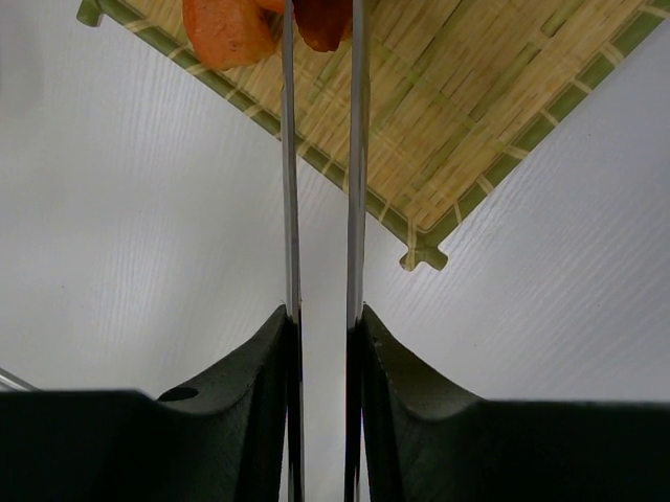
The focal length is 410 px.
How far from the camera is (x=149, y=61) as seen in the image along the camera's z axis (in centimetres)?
22.2

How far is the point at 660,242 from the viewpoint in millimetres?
198

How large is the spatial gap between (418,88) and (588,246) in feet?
0.387

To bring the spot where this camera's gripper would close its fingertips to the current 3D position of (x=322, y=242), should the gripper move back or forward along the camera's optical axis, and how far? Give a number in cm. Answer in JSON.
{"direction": "forward", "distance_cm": 9.7}

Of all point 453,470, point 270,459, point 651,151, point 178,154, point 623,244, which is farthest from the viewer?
point 178,154

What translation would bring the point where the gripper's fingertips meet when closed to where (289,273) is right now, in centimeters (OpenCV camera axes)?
(-2.5, -0.8, 11.5)

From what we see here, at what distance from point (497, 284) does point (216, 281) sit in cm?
18.1

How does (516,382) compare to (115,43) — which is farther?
(516,382)

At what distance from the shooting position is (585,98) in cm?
17.8

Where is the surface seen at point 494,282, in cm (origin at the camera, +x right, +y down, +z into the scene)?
(9.0, 1.6, 23.0)

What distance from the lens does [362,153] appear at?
20.8cm

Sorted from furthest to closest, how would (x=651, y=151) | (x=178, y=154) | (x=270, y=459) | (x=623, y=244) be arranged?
(x=178, y=154) → (x=623, y=244) → (x=651, y=151) → (x=270, y=459)

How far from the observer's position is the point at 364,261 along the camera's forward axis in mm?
246

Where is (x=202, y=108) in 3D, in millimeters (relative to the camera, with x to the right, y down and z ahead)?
(-73, -81, 226)

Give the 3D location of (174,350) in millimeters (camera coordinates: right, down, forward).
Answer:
(-129, 77, 328)

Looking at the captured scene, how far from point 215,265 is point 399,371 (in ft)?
0.697

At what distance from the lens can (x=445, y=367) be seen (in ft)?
0.875

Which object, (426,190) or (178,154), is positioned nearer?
(426,190)

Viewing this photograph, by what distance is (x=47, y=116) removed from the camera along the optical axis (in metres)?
0.256

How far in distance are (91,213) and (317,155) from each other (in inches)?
6.95

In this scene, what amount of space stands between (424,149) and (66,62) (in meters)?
0.211

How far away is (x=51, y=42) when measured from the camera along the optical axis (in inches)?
9.13

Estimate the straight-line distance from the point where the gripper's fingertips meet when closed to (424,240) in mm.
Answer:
79

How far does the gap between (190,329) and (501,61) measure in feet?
0.880

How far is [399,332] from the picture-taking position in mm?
263

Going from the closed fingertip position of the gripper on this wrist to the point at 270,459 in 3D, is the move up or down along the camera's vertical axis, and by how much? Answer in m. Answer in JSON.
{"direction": "down", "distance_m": 0.021}

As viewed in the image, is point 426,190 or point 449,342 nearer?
point 426,190
